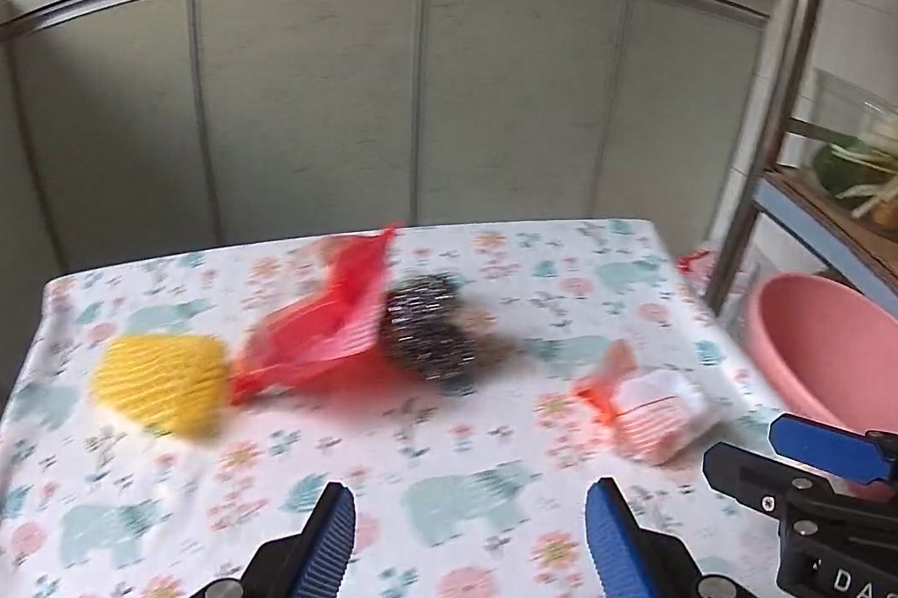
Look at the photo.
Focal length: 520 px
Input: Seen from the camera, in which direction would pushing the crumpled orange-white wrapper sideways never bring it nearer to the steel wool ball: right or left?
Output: right
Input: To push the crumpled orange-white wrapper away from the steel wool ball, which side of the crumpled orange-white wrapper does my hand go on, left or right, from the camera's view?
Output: left
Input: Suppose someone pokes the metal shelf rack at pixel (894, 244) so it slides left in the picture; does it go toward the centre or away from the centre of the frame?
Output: toward the centre
